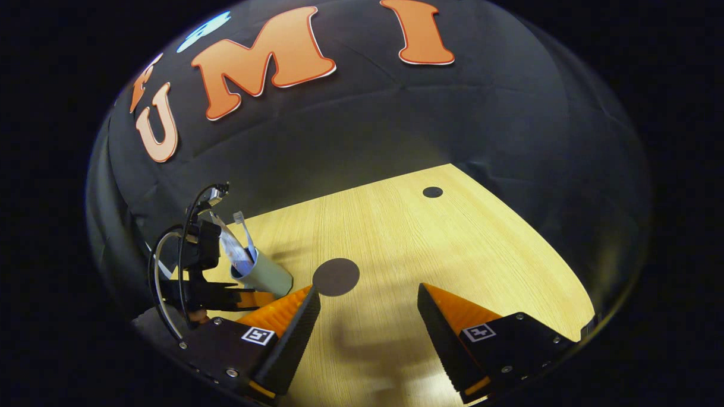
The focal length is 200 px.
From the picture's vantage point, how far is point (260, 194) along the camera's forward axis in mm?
547

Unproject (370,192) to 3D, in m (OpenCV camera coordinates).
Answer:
(0.024, -0.036, 0.537)

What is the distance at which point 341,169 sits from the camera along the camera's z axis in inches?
20.84

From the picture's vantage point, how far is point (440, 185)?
1.541 feet

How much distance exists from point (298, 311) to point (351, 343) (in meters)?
0.164

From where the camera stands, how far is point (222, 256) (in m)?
0.439

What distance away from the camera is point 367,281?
28.7 centimetres

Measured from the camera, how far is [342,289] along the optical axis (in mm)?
284

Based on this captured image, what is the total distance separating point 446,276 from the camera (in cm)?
25.0

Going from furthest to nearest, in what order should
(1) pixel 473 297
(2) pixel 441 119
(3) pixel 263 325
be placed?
1. (2) pixel 441 119
2. (1) pixel 473 297
3. (3) pixel 263 325

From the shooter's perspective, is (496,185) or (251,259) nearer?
(251,259)

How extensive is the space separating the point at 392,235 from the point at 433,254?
0.095 meters

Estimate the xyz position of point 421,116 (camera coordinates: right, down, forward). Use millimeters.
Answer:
(152, -255, 430)

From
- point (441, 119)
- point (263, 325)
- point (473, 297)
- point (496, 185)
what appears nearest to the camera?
point (263, 325)

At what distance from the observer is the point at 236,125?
382 mm

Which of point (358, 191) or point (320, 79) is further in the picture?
point (358, 191)

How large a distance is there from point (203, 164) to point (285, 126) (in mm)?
309

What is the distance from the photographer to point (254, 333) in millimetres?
63

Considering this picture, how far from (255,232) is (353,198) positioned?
0.325m

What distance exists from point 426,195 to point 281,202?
44.3 cm

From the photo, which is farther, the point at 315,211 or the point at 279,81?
the point at 315,211

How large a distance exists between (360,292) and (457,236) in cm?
20.1

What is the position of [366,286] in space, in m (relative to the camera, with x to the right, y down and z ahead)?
(0.007, 0.150, 0.279)
